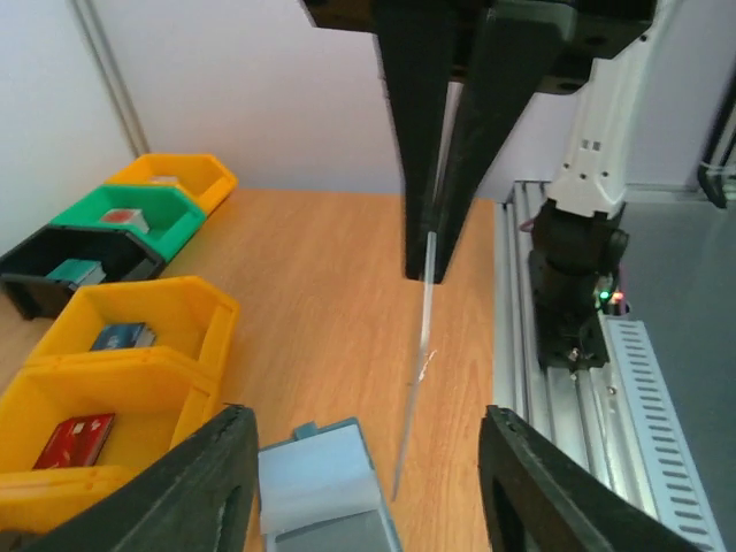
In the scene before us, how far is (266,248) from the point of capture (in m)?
0.69

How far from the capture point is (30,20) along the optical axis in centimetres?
66.7

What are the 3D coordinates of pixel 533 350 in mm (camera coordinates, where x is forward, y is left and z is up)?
(496, -186, -85)

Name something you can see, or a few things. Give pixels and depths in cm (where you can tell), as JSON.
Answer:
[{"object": "red card", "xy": [79, 436], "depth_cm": 43.6}, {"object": "thin pale strip", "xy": [426, 330]}, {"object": "blue card", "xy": [120, 336], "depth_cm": 52.6}, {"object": "card holder", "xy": [327, 496], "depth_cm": 37.9}]

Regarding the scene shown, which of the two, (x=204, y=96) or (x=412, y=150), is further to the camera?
(x=204, y=96)

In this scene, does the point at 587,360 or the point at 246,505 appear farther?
the point at 587,360

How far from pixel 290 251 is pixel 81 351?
298mm

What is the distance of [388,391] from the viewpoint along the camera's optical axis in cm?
46.8

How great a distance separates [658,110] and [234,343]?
0.69 meters

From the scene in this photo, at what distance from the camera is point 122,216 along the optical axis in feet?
2.35

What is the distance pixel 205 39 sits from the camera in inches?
29.07

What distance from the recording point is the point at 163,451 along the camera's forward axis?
0.43 m

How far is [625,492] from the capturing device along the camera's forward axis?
0.37 m

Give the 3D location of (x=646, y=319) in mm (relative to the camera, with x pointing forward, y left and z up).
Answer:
(514, -325, -53)

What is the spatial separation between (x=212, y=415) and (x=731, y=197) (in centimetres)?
79.8

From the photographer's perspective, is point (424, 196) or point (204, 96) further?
point (204, 96)

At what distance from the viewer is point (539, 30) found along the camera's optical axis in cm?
10.6

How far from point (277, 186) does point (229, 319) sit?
0.42 m
